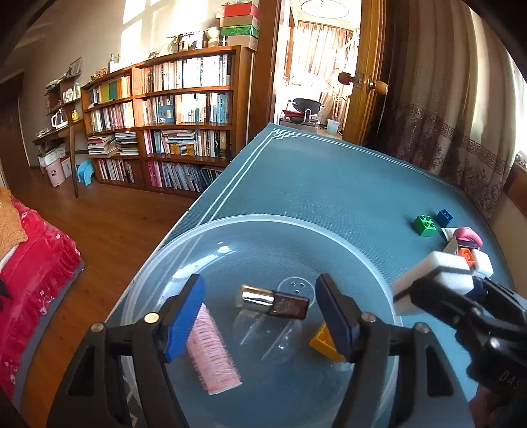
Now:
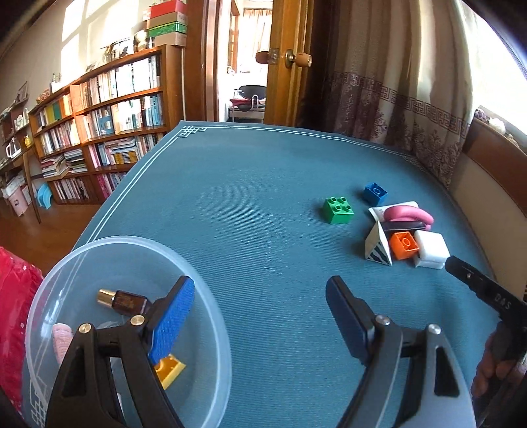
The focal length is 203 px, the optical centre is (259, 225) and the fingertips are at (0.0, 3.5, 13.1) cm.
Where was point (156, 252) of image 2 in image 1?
[322, 234]
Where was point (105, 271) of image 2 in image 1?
[240, 251]
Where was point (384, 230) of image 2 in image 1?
[457, 245]
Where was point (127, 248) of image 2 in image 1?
[280, 227]
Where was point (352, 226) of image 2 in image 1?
[433, 240]
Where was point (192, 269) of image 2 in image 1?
[364, 257]
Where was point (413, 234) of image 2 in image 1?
[471, 251]
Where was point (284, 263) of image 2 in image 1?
[401, 261]
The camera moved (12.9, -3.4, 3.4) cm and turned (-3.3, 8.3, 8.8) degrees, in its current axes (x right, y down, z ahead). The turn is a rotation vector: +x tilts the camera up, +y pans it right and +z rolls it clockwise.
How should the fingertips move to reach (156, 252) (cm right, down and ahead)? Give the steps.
Same point in image 1: (322, 234)
Lens distortion: too large to triangulate
Depth ≈ 17.0 cm
Right of the camera ≈ -9.6 cm
Down from the camera ≈ 2.5 cm
Offset = (right, down, depth) − fingertips = (-9.6, 2.5, 17.0) − (0.0, 3.5, 13.1) = (-9.6, -1.0, 3.9) cm
Between the fingers? no
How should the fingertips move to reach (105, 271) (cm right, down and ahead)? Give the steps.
Same point in image 1: (240, 251)
Lens distortion: too large to triangulate
Depth ≈ 17.0 cm
Right of the camera ≈ -16.9 cm
Down from the camera ≈ 5.0 cm
Offset = (right, down, depth) − fingertips = (-16.9, 5.0, 17.0) − (0.0, 3.5, 13.1) = (-16.9, 1.5, 3.9) cm
Between the fingers? no
